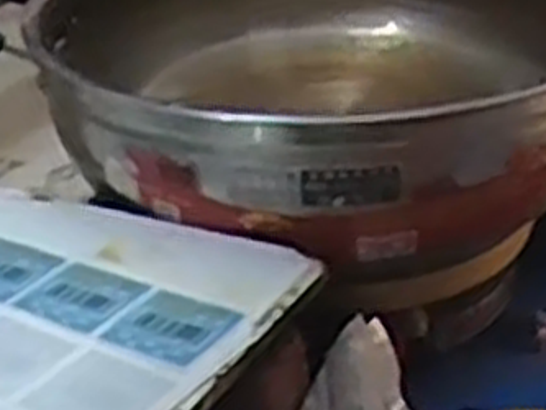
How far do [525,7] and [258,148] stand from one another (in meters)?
0.260

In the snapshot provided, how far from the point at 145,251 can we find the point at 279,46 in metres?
0.192

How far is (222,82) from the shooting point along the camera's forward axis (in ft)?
2.523

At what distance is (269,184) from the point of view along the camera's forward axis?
0.582 metres

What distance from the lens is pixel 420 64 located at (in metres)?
0.777

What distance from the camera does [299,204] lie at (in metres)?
0.583

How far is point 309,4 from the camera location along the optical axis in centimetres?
84.9

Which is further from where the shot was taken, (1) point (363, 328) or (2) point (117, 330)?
(1) point (363, 328)

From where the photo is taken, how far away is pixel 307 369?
0.586 meters

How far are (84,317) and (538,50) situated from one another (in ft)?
1.172

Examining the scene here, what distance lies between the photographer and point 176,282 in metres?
0.571

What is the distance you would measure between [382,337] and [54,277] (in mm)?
173

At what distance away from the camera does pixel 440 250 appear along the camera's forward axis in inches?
24.28

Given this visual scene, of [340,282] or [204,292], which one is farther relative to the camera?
[340,282]

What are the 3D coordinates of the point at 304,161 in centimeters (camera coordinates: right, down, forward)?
(1.4, -1.9, 57.1)

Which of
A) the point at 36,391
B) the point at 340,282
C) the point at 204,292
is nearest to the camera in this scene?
the point at 36,391

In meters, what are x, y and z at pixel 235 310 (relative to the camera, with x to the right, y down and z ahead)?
(-0.016, 0.045, 0.547)

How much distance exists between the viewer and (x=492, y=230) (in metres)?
0.632

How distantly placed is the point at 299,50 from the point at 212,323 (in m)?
0.240

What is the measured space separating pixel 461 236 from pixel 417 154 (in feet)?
0.232

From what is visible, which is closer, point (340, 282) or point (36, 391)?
point (36, 391)

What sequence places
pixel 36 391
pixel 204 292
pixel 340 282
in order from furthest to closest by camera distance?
pixel 340 282, pixel 204 292, pixel 36 391

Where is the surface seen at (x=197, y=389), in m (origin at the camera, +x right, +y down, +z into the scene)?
(-0.030, 0.073, 0.502)
